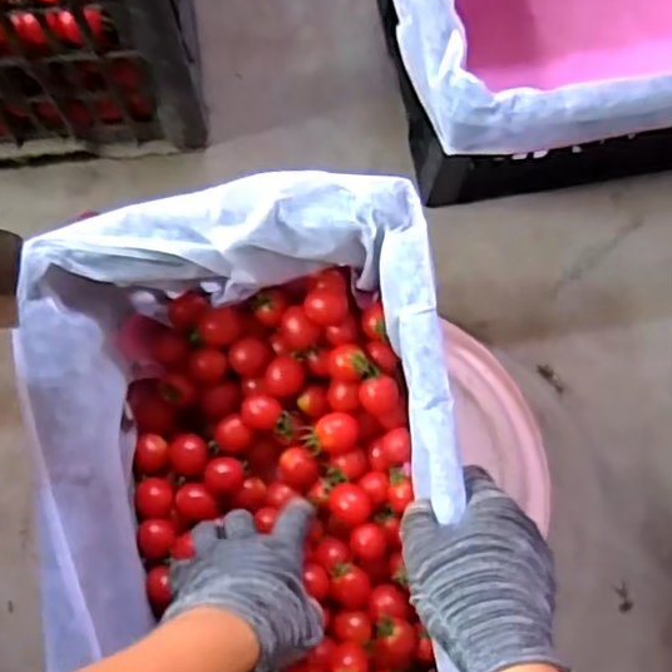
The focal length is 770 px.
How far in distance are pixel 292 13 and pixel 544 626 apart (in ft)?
2.148

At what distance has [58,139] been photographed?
0.739m

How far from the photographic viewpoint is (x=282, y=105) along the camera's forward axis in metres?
0.787

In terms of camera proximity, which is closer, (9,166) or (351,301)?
(351,301)

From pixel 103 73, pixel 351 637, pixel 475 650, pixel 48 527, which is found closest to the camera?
pixel 475 650

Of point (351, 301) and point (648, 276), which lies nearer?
point (351, 301)

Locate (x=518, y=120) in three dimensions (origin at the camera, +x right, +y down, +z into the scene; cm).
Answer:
(14.5, -16.7, 61.7)

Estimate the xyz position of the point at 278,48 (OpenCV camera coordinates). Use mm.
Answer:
(-55, -283, 797)

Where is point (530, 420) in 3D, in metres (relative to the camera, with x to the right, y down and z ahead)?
(0.187, 0.082, 0.718)

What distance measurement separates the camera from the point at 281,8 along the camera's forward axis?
80.9 cm

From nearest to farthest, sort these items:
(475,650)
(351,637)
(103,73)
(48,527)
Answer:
(475,650)
(48,527)
(351,637)
(103,73)

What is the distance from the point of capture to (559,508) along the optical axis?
702 mm

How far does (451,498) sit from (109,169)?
0.510 m

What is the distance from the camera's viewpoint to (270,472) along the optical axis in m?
0.546

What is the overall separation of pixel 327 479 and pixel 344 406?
0.172ft

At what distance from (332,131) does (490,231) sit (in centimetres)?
18.5

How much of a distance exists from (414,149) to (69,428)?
1.495ft

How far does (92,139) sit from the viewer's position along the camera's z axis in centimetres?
74.7

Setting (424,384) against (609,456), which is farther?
(609,456)

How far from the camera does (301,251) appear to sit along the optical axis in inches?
18.47

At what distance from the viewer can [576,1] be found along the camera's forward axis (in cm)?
78.6

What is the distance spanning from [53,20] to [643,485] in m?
0.632

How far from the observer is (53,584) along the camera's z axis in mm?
419
